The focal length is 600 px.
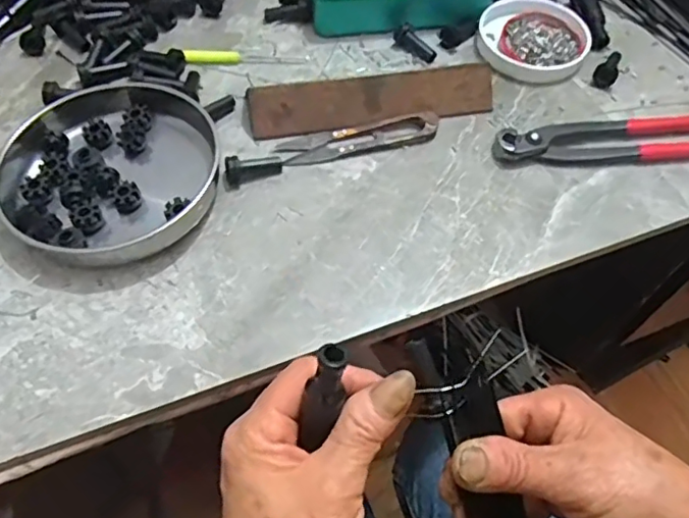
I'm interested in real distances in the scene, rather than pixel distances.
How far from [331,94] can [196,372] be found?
0.733ft

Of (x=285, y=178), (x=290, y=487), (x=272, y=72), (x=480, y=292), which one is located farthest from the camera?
(x=272, y=72)

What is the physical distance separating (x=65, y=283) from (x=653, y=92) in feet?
1.509

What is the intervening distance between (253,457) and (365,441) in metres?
0.047

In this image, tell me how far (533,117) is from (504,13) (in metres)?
0.121

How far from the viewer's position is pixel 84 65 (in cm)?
46.9

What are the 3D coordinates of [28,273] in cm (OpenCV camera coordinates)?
(-19.6, 0.9, 37.1)

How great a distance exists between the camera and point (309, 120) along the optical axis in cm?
44.2

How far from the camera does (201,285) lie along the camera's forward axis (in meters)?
0.371

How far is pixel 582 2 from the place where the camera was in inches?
20.68

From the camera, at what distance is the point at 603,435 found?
27.3 cm

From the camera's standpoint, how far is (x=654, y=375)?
1.198 metres

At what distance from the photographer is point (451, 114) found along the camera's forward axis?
0.457 m

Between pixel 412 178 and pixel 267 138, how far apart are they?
111 millimetres

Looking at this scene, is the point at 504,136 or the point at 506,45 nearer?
the point at 504,136

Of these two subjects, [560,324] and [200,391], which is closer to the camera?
[200,391]

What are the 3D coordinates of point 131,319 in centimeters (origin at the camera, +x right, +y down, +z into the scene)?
(-12.6, 3.6, 35.5)

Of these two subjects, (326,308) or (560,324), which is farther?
(560,324)

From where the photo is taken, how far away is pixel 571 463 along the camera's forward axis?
0.863ft

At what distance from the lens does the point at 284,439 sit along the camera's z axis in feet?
0.846

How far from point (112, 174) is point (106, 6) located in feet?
0.633

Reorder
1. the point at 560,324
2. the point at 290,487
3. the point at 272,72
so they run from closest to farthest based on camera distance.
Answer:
the point at 290,487
the point at 272,72
the point at 560,324

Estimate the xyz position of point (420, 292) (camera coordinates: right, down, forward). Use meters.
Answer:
(0.047, 0.021, 0.372)
